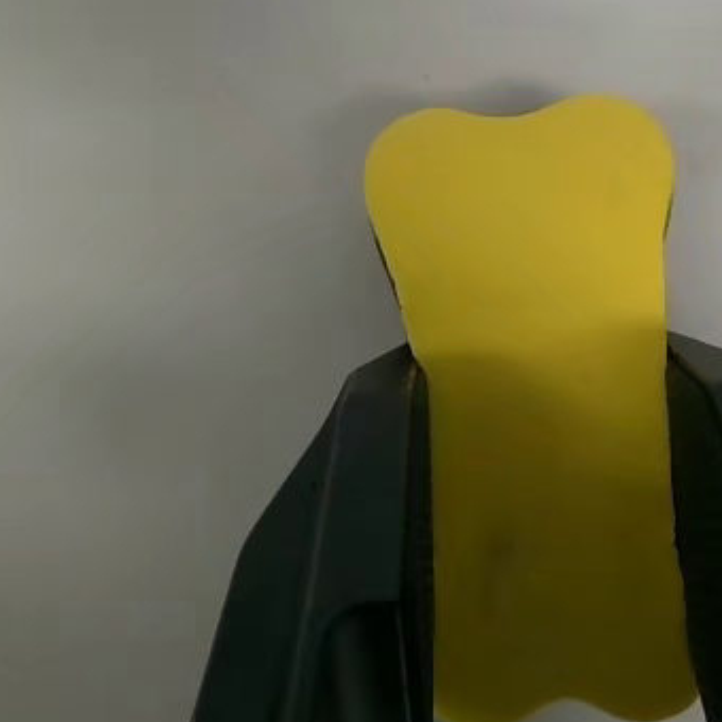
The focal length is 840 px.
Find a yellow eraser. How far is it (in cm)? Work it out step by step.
Position in the image: (521, 226)
Edges: (515, 118), (552, 698)
Apparent size = √((552 − 515)² + (698 − 118)²) = 581 px
Actual size ≈ 6.1 cm
Distance from the camera = focal length × actual size ÷ apparent size = 840 × 6.1 ÷ 581 = 8.8 cm
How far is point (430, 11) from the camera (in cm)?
12.0
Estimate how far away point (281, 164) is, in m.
0.114
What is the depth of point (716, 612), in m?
0.074
